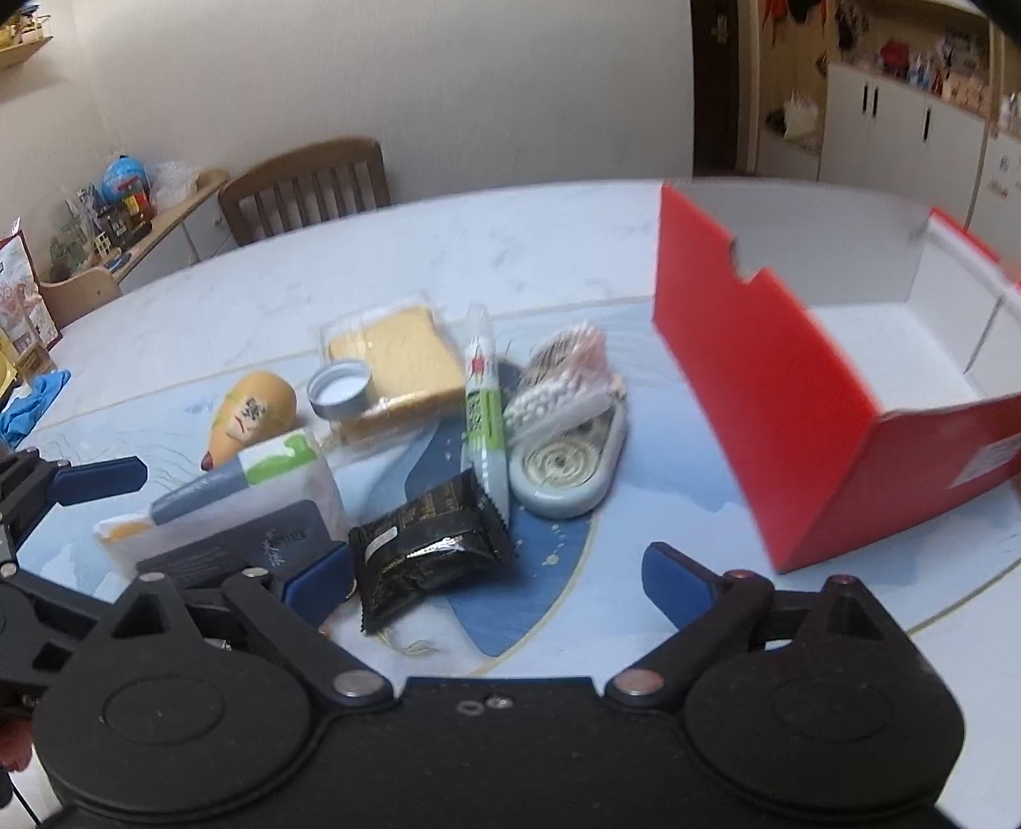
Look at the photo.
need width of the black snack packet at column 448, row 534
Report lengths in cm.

4.0 cm.

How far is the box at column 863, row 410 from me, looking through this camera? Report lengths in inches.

4.7 in.

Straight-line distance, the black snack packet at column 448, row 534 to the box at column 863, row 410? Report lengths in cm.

16.6 cm.

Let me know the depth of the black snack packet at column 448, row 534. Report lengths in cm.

19.7 cm.

